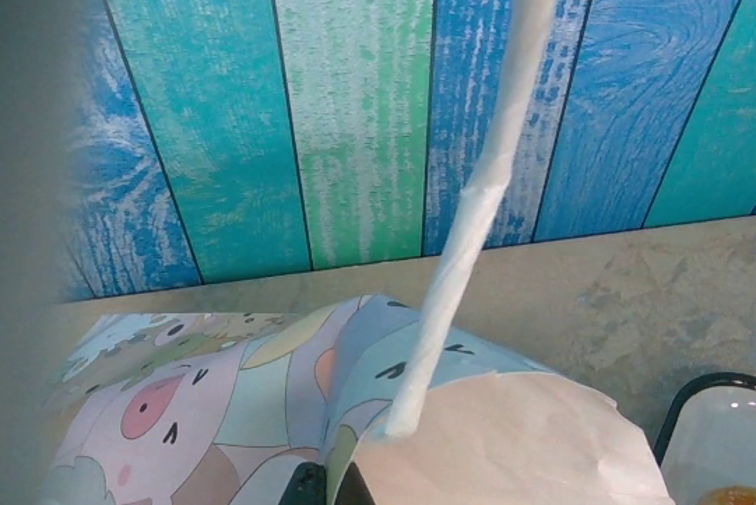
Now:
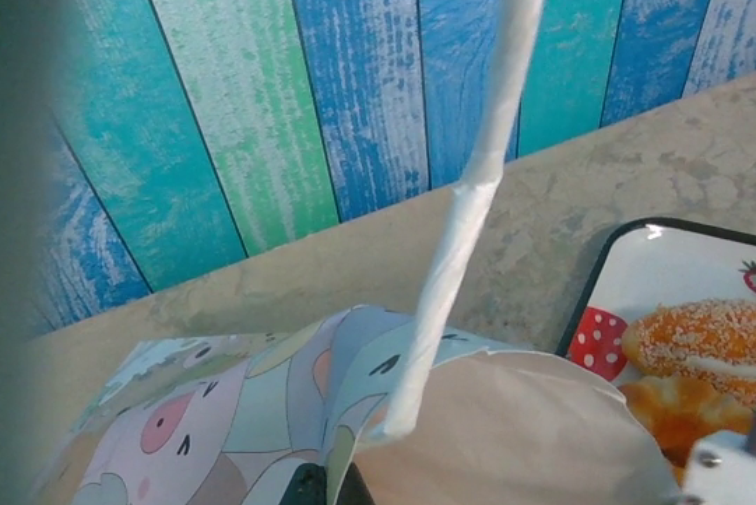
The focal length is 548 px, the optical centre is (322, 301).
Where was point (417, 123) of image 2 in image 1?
[539, 166]
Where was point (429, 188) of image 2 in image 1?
[532, 238]
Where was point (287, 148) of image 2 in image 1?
[384, 164]
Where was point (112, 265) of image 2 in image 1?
[166, 245]
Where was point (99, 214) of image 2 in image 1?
[163, 192]
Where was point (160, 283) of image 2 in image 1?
[212, 274]
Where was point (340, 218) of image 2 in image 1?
[422, 250]
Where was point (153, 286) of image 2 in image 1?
[204, 275]
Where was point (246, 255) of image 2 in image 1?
[311, 267]
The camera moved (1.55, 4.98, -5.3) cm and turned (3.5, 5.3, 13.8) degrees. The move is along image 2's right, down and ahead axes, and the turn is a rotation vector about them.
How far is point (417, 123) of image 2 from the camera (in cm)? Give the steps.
Match in image 1: (539, 166)
Lens distortion: small
With the camera's turn undone = (539, 166) rotated by (-3.5, -5.3, -13.8) degrees = (448, 164)
Disparity in y = 164 - 123 = 41 px
Pixels from centre = 164 - 301 = -137 px
Depth = (focal length · move down - pixels from centre · move ahead) / disparity = (548 · 4.98 - (-137) · (-5.3)) / 41 = (2729.04 - 726.1) / 41 = 2002.94 / 41 = 48.9 cm
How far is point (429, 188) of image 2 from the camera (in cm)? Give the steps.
Match in image 1: (532, 238)
Lens distortion: small
With the camera's turn undone = (532, 238) rotated by (-3.5, -5.3, -13.8) degrees = (459, 232)
Disparity in y = 232 - 188 = 44 px
Pixels from centre = 232 - 301 = -69 px
Depth = (focal length · move down - pixels from centre · move ahead) / disparity = (548 · 4.98 - (-69) · (-5.3)) / 44 = (2729.04 - 365.7) / 44 = 2363.34 / 44 = 53.7 cm
